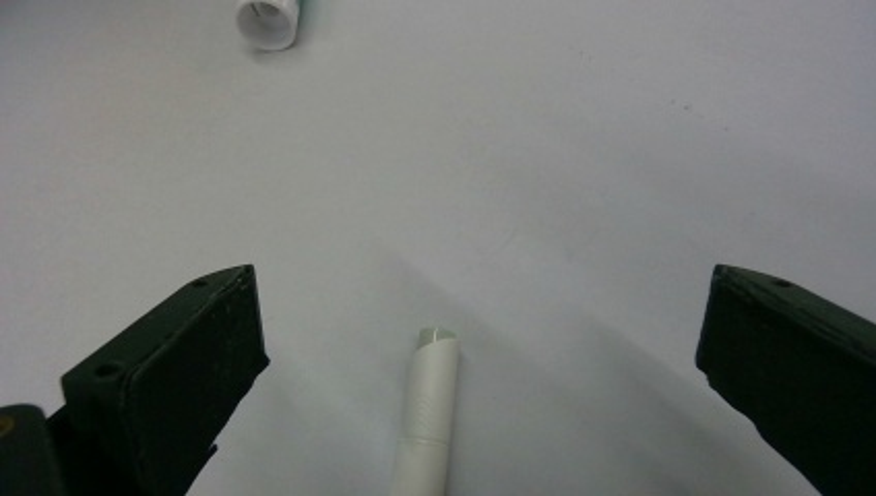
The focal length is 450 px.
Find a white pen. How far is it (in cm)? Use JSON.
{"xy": [432, 412], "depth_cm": 11.3}
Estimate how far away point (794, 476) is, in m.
0.10
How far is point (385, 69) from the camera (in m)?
0.19
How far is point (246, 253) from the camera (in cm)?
15.2
